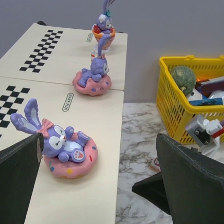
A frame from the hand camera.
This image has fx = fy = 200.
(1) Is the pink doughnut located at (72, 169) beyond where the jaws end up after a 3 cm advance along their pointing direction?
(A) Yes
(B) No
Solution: B
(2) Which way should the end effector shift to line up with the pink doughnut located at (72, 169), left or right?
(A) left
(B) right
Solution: A
